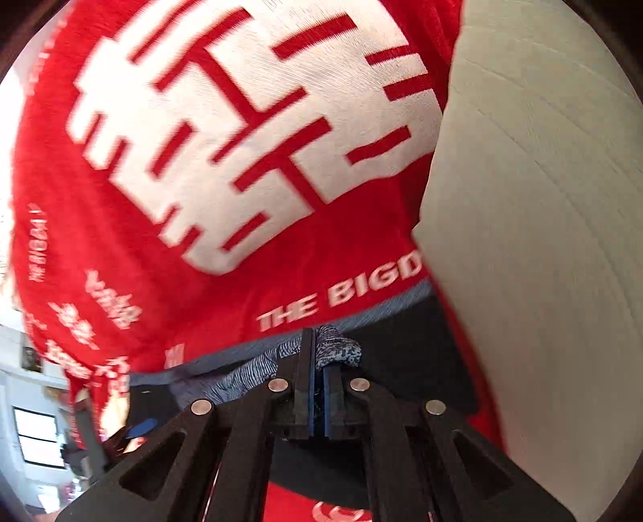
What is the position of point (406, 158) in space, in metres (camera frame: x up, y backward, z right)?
(0.110, -0.210, 0.088)

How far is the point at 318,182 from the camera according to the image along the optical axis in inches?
9.02

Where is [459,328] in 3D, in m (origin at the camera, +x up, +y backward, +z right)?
(-0.046, -0.175, 0.118)

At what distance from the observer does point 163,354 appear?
467mm

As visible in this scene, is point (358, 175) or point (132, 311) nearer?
point (358, 175)

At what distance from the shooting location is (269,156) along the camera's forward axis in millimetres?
204

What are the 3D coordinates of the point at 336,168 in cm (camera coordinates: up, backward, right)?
(9.8, -21.8, 2.0)

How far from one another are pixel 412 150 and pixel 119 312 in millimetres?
541

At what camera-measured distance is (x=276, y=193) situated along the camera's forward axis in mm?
235

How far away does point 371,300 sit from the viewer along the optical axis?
236 mm

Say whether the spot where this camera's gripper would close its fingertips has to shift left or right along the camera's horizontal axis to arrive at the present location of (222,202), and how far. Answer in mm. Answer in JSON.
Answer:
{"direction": "left", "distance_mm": 96}

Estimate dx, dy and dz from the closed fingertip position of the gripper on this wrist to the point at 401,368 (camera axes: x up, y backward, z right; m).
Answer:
(-0.044, -0.059, 0.071)

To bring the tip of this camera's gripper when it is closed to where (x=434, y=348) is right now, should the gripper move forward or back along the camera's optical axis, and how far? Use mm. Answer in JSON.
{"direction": "forward", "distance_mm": 52}

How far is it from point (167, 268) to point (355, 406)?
31.1 cm

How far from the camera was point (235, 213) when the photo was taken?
0.803 feet

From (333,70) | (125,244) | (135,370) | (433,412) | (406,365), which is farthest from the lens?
(135,370)

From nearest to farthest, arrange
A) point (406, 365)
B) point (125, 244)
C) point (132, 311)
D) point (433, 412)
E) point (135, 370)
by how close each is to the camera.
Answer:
1. point (433, 412)
2. point (406, 365)
3. point (125, 244)
4. point (132, 311)
5. point (135, 370)

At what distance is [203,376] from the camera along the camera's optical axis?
31.1cm

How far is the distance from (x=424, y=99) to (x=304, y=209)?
0.166 metres

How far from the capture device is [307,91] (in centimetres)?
16.0

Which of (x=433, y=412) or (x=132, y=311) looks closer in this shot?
(x=433, y=412)

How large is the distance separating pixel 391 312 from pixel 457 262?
7.7cm

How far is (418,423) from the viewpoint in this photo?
2.46 inches

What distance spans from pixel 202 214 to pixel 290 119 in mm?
134

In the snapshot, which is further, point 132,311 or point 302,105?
point 132,311

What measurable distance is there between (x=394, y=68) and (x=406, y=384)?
263 mm

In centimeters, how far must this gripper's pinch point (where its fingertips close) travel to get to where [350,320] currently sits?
10.9
